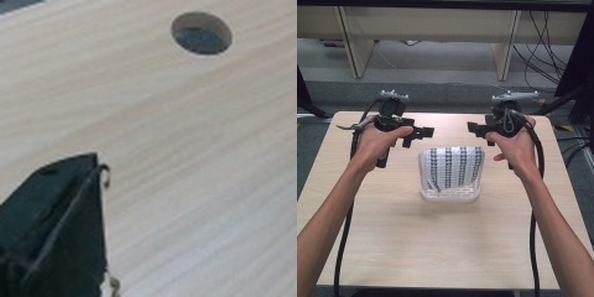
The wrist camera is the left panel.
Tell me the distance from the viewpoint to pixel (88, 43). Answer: That's 41.2 cm.
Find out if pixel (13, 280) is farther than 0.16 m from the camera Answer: no
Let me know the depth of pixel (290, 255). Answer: About 32.5 cm from the camera.
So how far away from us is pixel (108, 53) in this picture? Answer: Maybe 40.8 cm.
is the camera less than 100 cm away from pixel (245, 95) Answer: yes
